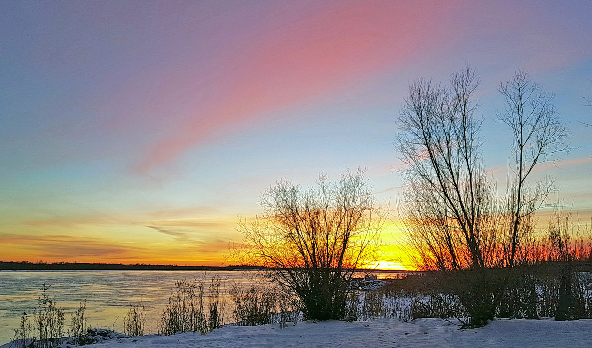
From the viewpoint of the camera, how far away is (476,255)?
891 centimetres

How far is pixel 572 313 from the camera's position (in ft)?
31.1

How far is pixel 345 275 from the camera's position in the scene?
12125 mm

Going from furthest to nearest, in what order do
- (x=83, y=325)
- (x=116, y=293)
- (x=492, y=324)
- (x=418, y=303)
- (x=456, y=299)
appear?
(x=116, y=293)
(x=418, y=303)
(x=83, y=325)
(x=456, y=299)
(x=492, y=324)

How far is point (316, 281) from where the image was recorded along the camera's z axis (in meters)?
11.9

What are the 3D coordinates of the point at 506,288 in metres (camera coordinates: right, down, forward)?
(5.00, 2.72, 9.35)

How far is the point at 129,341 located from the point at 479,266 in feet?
28.4

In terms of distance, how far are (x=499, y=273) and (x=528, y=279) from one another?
1.95 meters

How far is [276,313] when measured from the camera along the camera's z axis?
13.9 meters

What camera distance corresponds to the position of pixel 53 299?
2347 centimetres

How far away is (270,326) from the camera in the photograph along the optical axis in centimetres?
1122

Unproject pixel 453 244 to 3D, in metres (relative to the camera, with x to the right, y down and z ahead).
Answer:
(3.67, 1.64, 9.22)

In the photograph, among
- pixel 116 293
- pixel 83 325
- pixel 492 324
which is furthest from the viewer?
pixel 116 293

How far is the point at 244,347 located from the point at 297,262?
13.3ft

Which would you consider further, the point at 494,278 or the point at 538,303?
the point at 538,303

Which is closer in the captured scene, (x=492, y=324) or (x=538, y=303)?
(x=492, y=324)

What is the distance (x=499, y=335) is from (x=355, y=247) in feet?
17.3

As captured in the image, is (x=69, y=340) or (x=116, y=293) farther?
(x=116, y=293)

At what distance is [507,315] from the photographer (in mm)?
9398

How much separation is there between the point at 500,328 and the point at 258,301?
24.9 feet

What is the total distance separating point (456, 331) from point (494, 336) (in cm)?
99

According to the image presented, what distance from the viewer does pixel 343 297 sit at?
39.5 feet

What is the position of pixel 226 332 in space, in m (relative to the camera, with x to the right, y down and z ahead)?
(-1.86, 4.23, 10.51)
